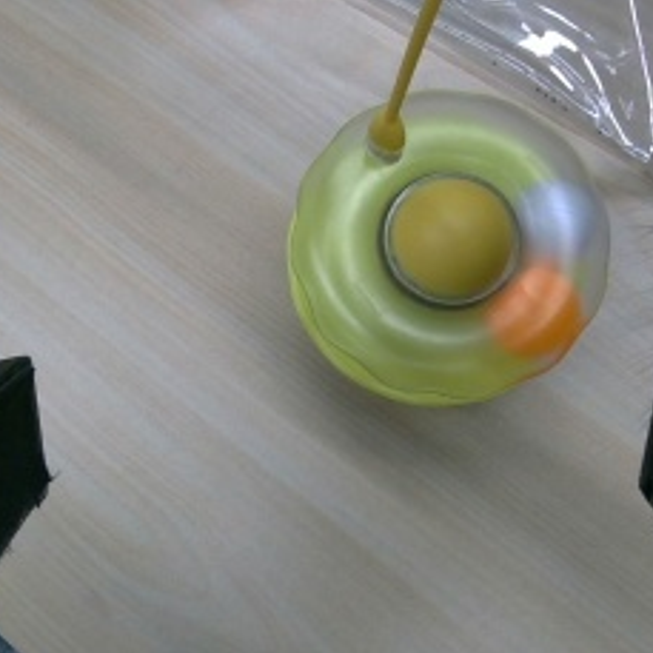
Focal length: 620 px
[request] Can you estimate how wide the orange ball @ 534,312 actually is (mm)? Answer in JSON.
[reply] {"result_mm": 23}
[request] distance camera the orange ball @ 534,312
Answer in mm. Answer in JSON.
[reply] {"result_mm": 157}
